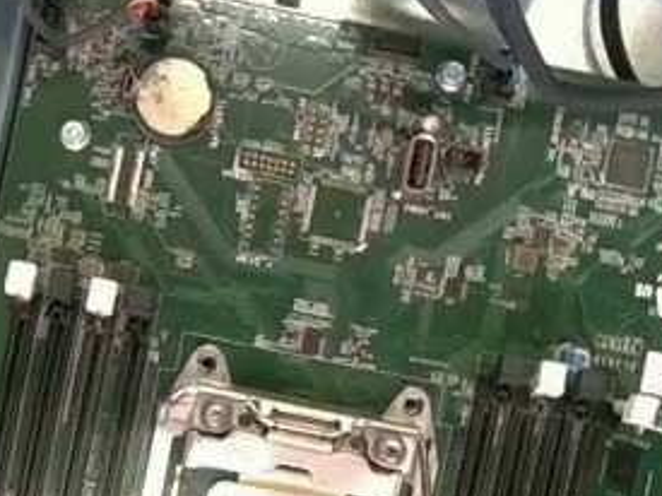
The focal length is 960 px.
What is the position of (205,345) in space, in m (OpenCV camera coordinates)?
(-0.033, 0.026, 0.250)

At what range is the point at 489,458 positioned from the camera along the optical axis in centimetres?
25.6

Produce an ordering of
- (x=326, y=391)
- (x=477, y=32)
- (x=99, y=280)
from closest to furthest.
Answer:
(x=99, y=280) < (x=326, y=391) < (x=477, y=32)

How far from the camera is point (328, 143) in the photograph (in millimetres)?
257

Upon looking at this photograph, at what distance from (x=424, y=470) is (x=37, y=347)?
0.348 ft

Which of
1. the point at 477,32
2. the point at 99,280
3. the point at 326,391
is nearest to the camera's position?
the point at 99,280

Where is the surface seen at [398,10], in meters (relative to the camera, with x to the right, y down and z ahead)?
(0.018, -0.065, 0.275)

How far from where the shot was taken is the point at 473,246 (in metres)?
0.261

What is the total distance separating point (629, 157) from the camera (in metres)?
0.267

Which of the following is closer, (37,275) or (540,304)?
(37,275)

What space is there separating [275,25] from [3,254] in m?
0.094

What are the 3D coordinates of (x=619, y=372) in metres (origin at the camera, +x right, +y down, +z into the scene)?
(0.077, 0.034, 0.264)

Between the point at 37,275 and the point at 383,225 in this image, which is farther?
the point at 383,225

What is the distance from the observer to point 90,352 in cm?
24.4

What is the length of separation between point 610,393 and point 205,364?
10.8 cm

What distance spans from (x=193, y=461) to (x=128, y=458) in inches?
0.71

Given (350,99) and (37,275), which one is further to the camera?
(350,99)

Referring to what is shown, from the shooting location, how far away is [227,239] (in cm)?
25.3

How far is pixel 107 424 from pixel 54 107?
0.085 m

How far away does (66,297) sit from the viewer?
22.9cm

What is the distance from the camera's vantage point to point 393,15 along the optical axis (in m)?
0.275

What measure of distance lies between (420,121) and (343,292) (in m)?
0.048

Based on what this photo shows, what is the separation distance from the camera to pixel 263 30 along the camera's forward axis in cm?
25.7
